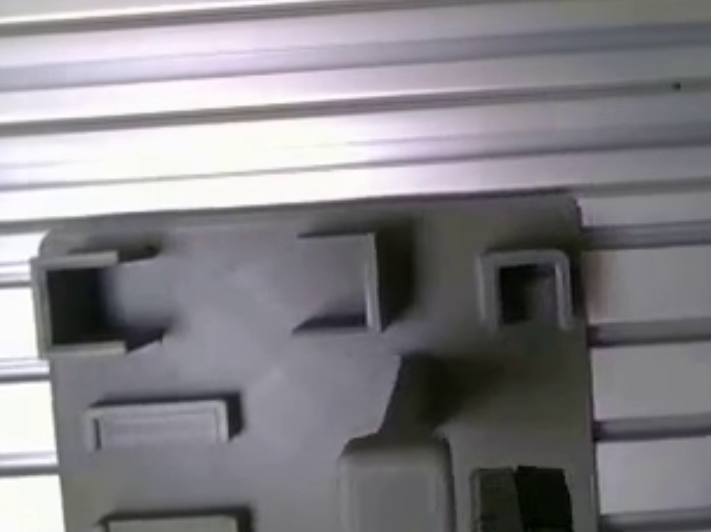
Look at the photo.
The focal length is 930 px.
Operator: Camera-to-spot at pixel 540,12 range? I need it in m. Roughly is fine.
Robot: About 0.36 m.
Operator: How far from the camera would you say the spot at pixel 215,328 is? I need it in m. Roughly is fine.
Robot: 0.38 m, roughly.
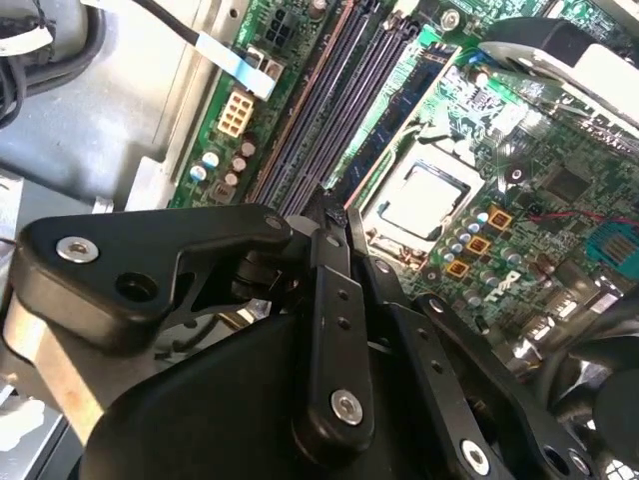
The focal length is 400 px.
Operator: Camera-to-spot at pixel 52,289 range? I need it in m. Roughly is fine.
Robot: About 0.06 m.
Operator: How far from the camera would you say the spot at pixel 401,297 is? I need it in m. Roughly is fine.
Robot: 0.12 m, roughly.
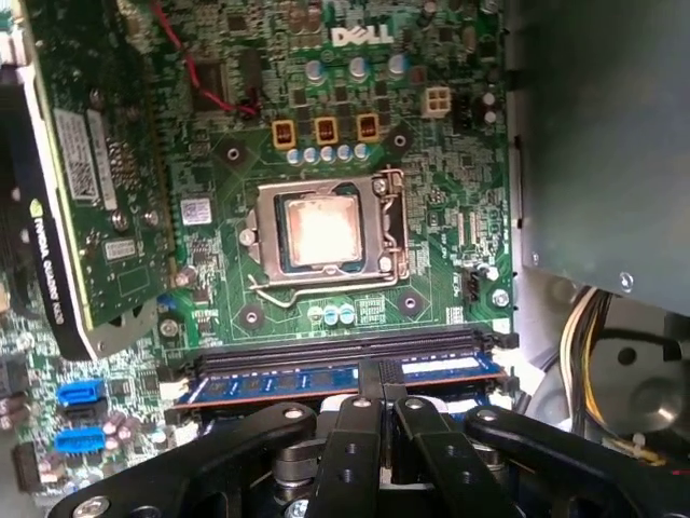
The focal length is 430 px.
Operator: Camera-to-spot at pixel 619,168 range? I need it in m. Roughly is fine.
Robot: About 0.13 m.
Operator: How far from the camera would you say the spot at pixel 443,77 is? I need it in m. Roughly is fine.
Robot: 0.19 m, roughly.
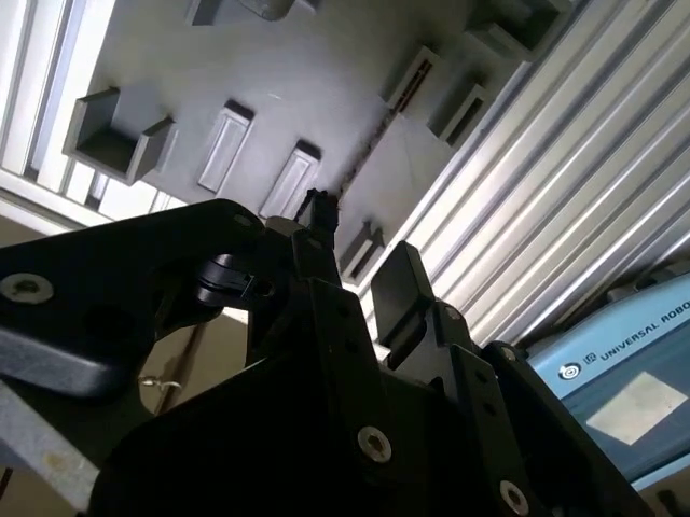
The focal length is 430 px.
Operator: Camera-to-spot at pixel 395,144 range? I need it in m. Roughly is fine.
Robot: About 0.27 m.
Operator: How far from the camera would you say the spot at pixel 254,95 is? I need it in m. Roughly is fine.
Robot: 0.25 m, roughly.
